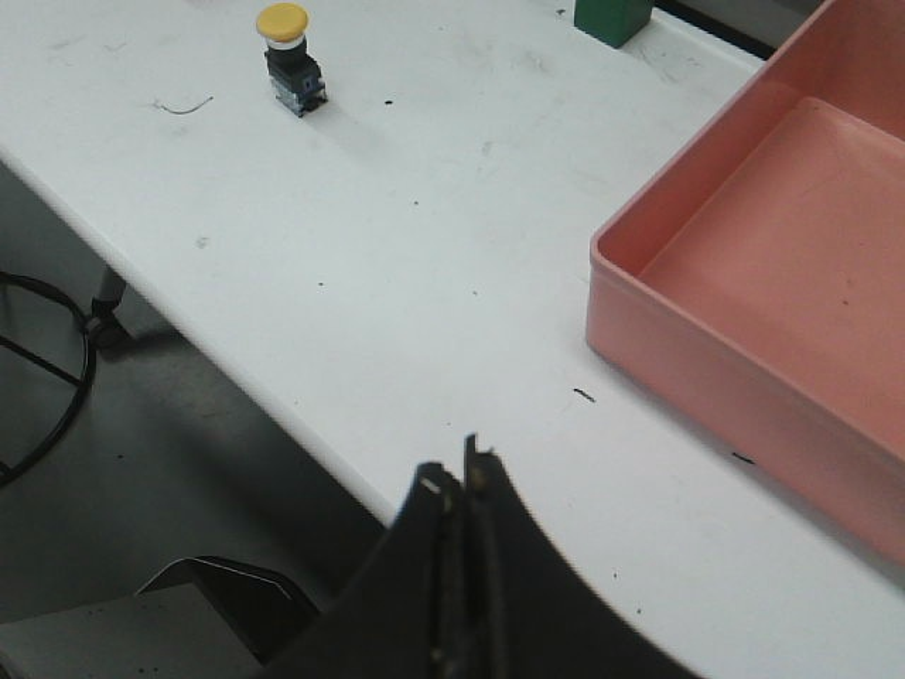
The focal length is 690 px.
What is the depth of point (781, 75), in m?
0.462
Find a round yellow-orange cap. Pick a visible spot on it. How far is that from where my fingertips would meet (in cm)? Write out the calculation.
Where the fingertips would meet: at (466, 514), depth: about 11.7 cm
Round yellow-orange cap: at (280, 21), depth: about 50.0 cm
Forward = object depth - fingertip depth = 50.0 - 11.7 = 38.3 cm
Right of the fingertips: about -12.2 cm
Down from the fingertips: about -24.6 cm
Distance = sqrt(forward^2 + right^2 + down^2) = sqrt(38.3^2 + (-12.2)^2 + (-24.6)^2) = 47.1 cm
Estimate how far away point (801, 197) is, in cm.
50.2
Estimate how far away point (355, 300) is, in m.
0.473
